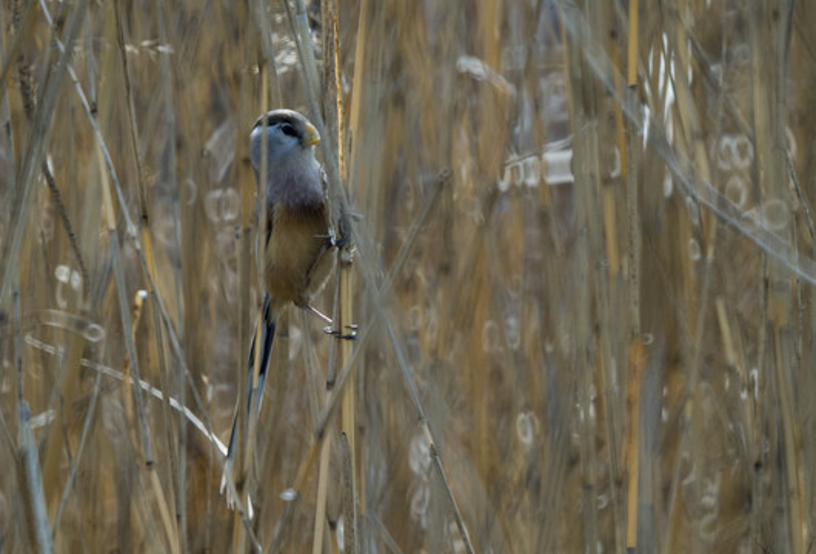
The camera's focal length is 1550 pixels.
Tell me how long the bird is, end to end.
~17.0 centimeters.
